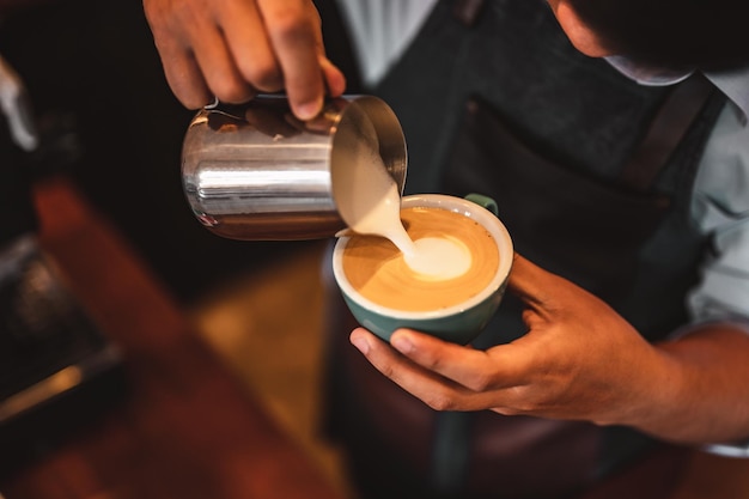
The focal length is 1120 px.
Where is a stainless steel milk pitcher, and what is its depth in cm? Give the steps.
Position in the image: (280, 165)
Opposite edges: (184, 189), (402, 134)
Size in pixels = sqrt((402 - 184)^2 + (189 - 134)^2) = 225 px
Physical size: about 11.3 cm
Depth = focal length * physical size / size in pixels = 1120 * 11.3 / 225 = 56.2 cm
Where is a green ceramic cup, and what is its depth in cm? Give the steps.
Position in the image: (450, 316)
Opposite edges: (364, 326), (507, 235)
Size in pixels = sqrt((507 - 364)^2 + (326 - 235)^2) = 169 px
Physical size: about 8.5 cm
Depth = focal length * physical size / size in pixels = 1120 * 8.5 / 169 = 56.3 cm
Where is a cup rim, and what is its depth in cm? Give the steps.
Position in the image: (455, 208)
Opposite edges: (342, 290), (507, 232)
Size in pixels = sqrt((507 - 342)^2 + (290 - 232)^2) = 175 px
Physical size: about 9.5 cm
Depth = focal length * physical size / size in pixels = 1120 * 9.5 / 175 = 60.8 cm
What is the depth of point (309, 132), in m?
0.546
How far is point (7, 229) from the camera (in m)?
0.718
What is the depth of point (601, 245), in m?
0.743
